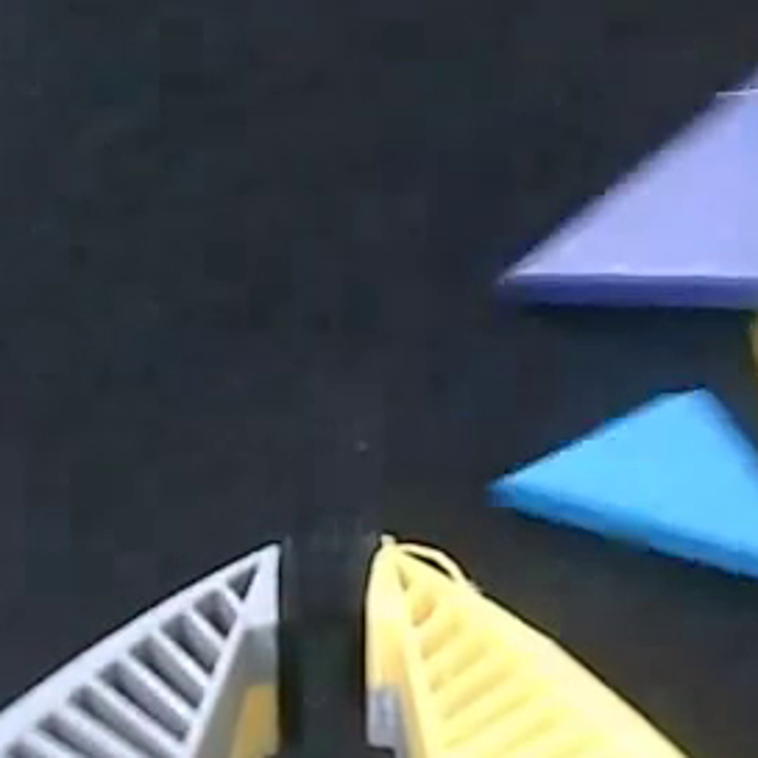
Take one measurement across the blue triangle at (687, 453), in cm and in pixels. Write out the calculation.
Actual size ≈ 2.6 cm
Endpoints: (659, 554), (706, 390)
Size in the image = √((706 − 659)² + (554 − 390)²) = 171 px
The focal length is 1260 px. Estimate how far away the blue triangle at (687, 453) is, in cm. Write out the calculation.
Distance from the camera = focal length × actual size ÷ size in the image = 1260 × 2.6 ÷ 171 = 19.2 cm
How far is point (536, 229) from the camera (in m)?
0.220
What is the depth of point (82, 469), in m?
0.194
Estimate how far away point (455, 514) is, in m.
0.194
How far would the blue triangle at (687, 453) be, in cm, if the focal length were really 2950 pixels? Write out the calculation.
Distance from the camera = focal length × actual size ÷ size in the image = 2950 × 2.6 ÷ 171 = 44.9 cm
